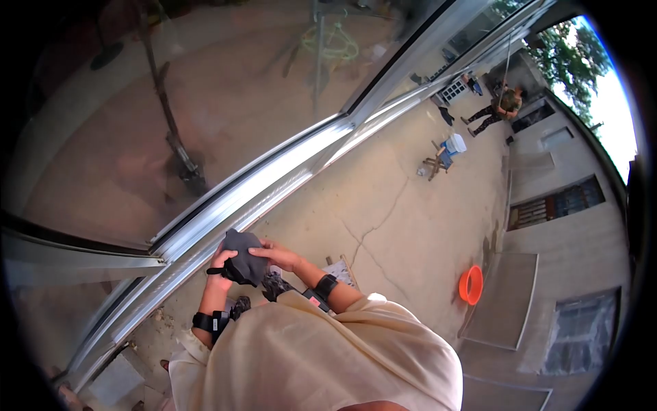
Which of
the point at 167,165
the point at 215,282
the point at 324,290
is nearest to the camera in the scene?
the point at 215,282

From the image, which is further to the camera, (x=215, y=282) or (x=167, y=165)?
(x=167, y=165)

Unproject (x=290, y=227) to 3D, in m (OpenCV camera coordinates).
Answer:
(-0.216, 0.135, 1.433)

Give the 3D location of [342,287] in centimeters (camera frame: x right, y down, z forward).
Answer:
(4.8, 18.0, 45.0)

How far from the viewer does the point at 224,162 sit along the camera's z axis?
140.8 centimetres

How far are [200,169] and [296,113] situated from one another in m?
0.782

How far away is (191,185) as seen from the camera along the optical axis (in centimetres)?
109.5

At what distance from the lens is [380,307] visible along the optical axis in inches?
14.30

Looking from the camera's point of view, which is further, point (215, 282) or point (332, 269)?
point (332, 269)

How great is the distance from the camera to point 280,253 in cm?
48.0

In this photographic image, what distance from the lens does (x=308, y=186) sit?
5.014 ft

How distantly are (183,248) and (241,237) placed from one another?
0.771ft

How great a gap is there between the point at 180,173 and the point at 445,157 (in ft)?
8.006

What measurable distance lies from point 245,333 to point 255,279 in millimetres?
212

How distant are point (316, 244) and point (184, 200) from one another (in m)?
0.929

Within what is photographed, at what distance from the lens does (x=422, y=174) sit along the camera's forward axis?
2.174 metres

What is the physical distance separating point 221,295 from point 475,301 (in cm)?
319.8

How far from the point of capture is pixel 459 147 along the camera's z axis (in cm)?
232.0

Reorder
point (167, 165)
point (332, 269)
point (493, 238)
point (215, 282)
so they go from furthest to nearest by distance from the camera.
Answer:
point (493, 238) > point (332, 269) > point (167, 165) > point (215, 282)

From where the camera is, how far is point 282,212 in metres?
1.442

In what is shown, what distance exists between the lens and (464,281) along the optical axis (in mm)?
2000

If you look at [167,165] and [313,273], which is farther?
[167,165]

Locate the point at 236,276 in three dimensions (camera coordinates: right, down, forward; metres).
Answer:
(-0.198, 0.160, 0.444)
